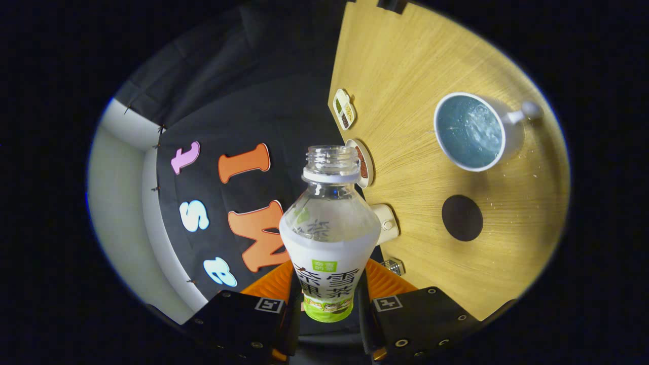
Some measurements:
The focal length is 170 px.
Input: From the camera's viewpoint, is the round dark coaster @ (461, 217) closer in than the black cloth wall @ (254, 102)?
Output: yes
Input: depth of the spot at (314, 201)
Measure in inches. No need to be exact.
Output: I'd estimate 3 inches.
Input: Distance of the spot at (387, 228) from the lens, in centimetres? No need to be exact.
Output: Close to 46 centimetres.
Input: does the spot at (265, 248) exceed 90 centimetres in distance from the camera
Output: no
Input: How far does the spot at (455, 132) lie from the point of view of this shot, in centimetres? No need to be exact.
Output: It's roughly 14 centimetres from the lens.
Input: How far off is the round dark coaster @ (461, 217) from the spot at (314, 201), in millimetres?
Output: Best guess: 310 millimetres.
